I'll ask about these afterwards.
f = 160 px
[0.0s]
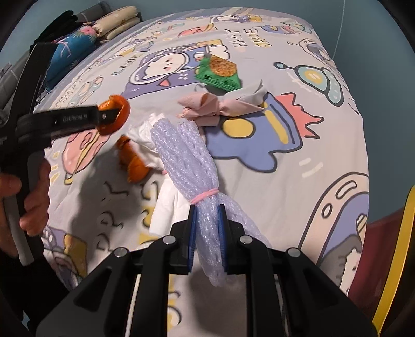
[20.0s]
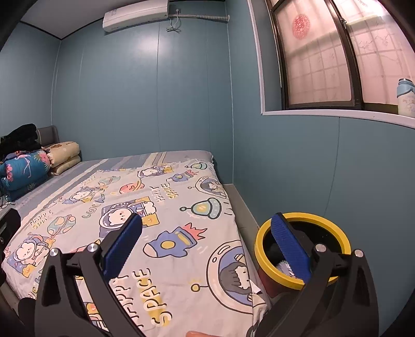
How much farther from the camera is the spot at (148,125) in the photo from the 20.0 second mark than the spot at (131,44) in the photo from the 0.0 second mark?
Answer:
1.193 metres
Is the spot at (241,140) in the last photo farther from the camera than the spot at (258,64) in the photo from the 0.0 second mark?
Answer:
yes
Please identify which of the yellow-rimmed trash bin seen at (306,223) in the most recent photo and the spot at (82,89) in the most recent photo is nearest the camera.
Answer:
the yellow-rimmed trash bin seen at (306,223) in the most recent photo
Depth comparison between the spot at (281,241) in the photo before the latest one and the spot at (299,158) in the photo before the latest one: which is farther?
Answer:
the spot at (299,158) in the photo before the latest one
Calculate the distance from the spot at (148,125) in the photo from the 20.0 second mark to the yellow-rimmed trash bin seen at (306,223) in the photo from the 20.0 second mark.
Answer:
1.784 metres
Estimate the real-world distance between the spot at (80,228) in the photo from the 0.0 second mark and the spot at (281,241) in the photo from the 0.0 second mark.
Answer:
0.257 metres
